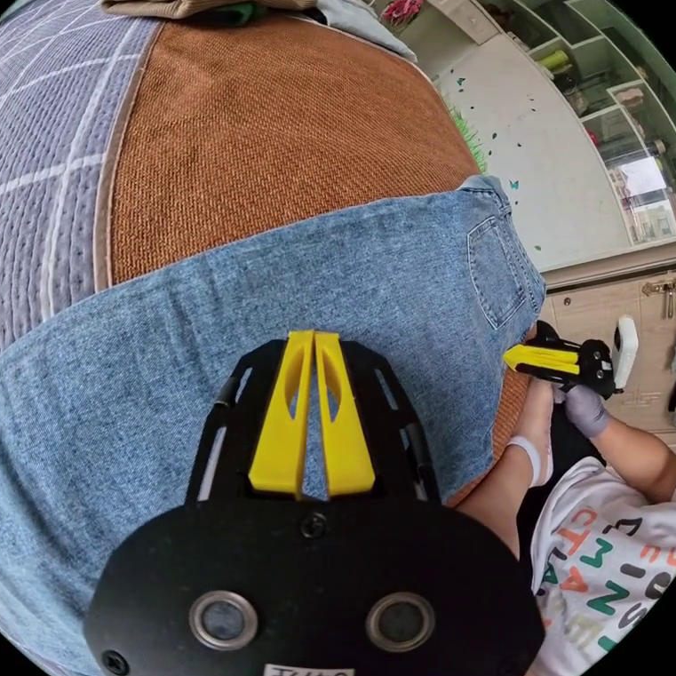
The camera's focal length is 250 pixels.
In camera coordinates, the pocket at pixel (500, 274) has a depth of 67.7 centimetres.
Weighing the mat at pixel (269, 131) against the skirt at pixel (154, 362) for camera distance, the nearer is the skirt.
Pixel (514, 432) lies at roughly 76.8 centimetres from the camera.
